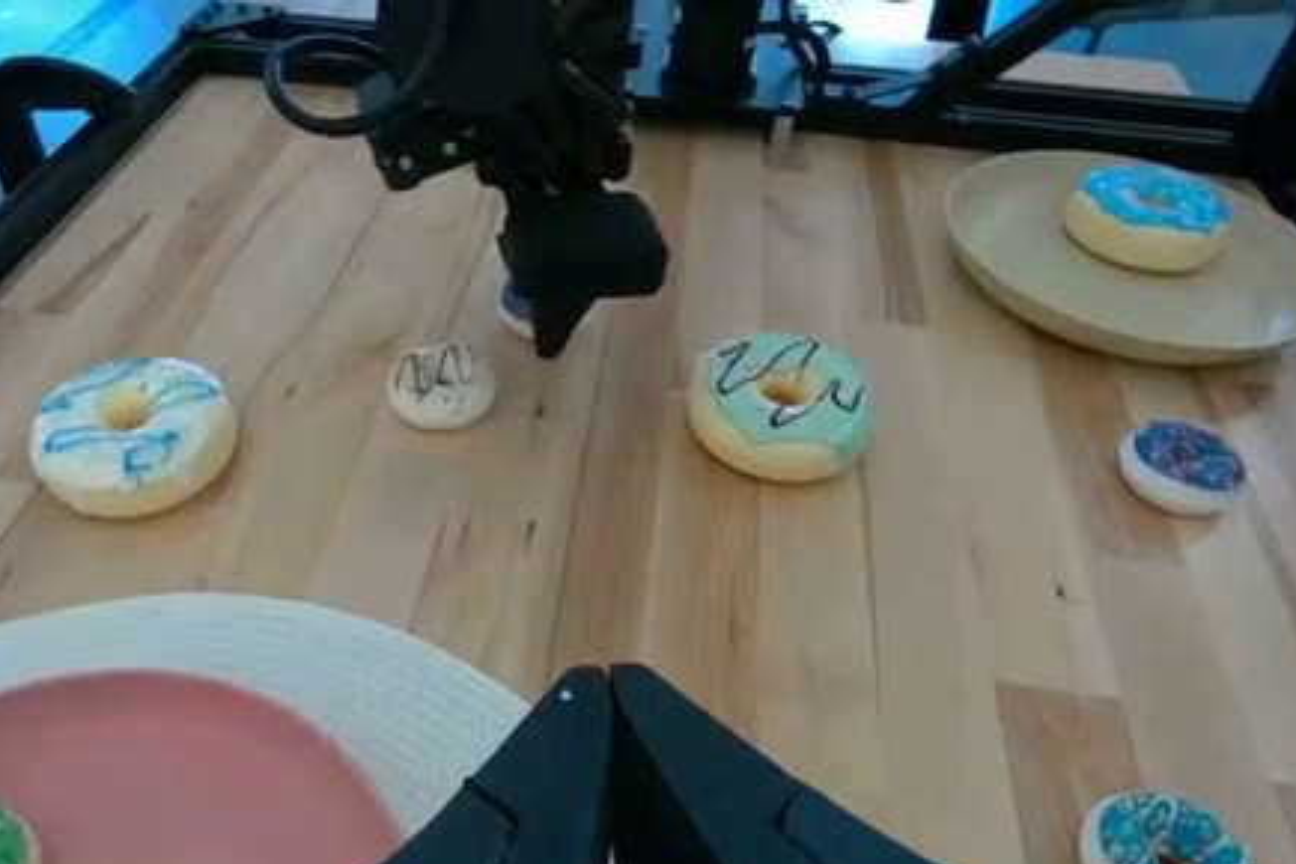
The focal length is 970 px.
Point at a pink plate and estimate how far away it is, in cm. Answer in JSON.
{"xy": [177, 785], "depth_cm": 29.9}
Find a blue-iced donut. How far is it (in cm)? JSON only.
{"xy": [1163, 859], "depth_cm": 29.4}
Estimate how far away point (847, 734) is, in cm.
33.9
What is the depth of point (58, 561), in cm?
38.2
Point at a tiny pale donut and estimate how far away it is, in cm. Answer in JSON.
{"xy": [138, 430], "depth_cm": 39.3}
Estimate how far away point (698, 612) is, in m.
0.38
